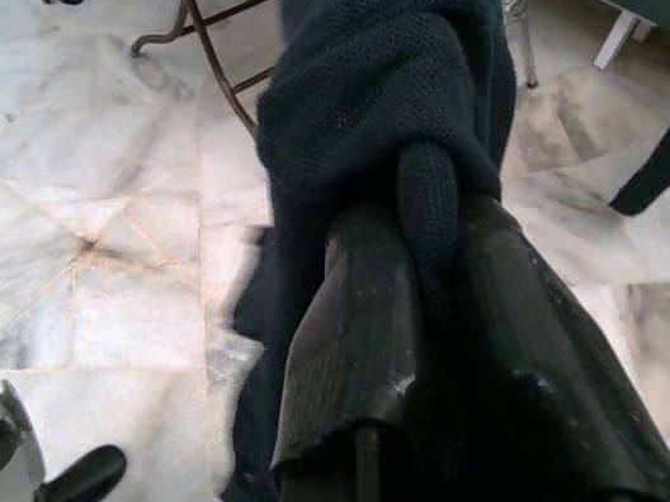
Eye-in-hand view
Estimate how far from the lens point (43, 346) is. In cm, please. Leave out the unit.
89.6
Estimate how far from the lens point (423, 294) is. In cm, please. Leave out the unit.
6.5
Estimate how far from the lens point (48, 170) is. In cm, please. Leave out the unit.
109.7
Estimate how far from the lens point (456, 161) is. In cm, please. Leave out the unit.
7.2
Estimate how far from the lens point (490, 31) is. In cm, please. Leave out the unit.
8.2
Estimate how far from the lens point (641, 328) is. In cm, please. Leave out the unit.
91.4
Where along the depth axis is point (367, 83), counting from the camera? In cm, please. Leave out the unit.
7.7
